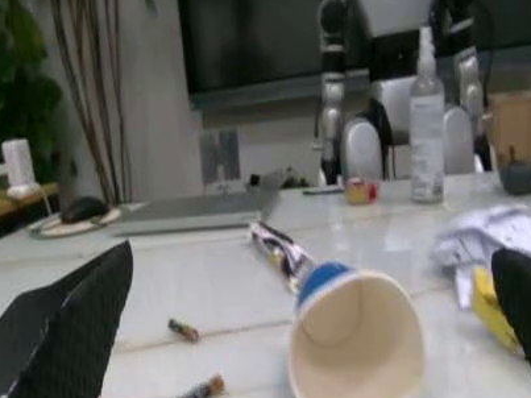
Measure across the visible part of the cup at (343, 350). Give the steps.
Actual size ≈ 9.1 cm
Endpoints: (290, 341), (424, 364)
Size in the image = √((424 - 290)² + (364 - 341)²) = 136 px
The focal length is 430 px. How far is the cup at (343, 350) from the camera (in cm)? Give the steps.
Depth = focal length × actual size / size in the image = 430 × 9.1 / 136 = 28.8 cm
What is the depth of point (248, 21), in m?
2.366
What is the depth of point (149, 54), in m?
2.673
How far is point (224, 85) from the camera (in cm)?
248.3
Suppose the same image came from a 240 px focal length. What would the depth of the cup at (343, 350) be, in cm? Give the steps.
Depth = focal length × actual size / size in the image = 240 × 9.1 / 136 = 16.1 cm
